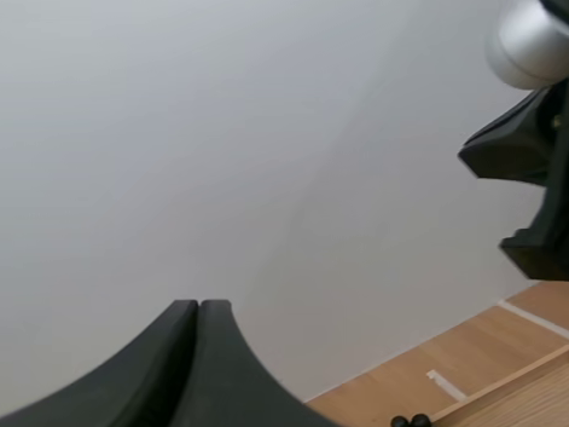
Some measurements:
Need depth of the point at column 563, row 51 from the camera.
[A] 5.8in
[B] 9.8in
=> [A] 5.8in
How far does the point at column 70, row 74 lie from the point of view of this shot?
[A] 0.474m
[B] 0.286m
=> [A] 0.474m
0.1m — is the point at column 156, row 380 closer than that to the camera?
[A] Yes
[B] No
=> [A] Yes
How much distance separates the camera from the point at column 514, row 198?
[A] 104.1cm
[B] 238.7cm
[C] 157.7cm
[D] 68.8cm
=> [D] 68.8cm
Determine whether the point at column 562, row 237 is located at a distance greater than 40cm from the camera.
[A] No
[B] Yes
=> [A] No
